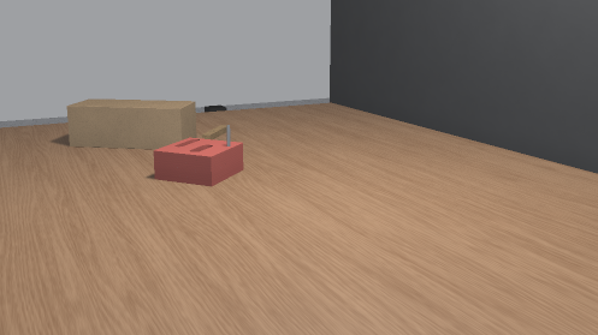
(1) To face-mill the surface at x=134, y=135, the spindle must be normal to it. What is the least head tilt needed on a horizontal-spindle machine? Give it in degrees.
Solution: 0°
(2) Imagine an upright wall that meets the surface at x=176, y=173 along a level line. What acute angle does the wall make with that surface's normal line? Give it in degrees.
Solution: 90°
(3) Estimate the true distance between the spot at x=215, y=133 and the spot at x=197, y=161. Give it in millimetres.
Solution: 394mm
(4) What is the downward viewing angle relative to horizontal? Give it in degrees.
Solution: 15°
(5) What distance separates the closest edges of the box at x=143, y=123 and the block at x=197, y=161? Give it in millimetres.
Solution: 122mm
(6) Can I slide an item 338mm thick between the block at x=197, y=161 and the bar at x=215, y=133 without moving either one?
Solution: no
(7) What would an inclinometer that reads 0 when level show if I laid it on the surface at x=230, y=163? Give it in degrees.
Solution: 90°
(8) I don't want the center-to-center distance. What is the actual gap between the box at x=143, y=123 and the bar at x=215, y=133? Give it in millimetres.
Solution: 14mm
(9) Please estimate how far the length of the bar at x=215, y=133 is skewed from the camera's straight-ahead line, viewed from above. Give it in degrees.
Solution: 14°
